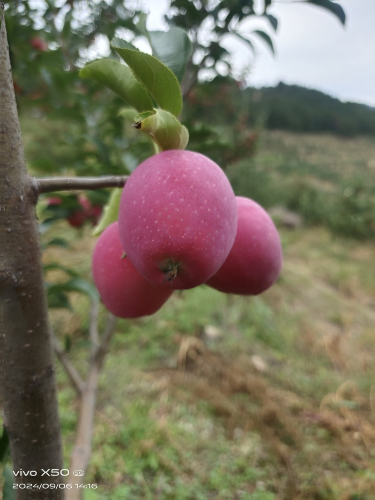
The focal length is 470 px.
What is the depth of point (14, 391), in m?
0.25
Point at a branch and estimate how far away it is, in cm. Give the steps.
Position in the image: (76, 183)
Edge pixels: (32, 186), (127, 179)
Apparent span = √((127 − 32)² + (186 − 179)²) = 95 px
Actual span ≈ 4.9 cm
Depth = focal length × actual span ÷ apparent span = 470 × 4.9 ÷ 95 = 24.2 cm
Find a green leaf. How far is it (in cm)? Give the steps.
Position in the image: (152, 76)
Edge pixels: (117, 38), (182, 108)
Apparent span = √((182 − 117)² + (108 − 38)²) = 96 px
Actual span ≈ 5.0 cm
Depth = focal length × actual span ÷ apparent span = 470 × 5.0 ÷ 96 = 24.5 cm
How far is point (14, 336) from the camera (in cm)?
24.2
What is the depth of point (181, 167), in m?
0.23
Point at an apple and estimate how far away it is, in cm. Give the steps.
Position in the image: (177, 219)
Edge pixels: (176, 289), (179, 150)
Apparent span = √((179 − 176)² + (289 − 150)²) = 139 px
Actual span ≈ 6.8 cm
Depth = focal length × actual span ÷ apparent span = 470 × 6.8 ÷ 139 = 23.0 cm
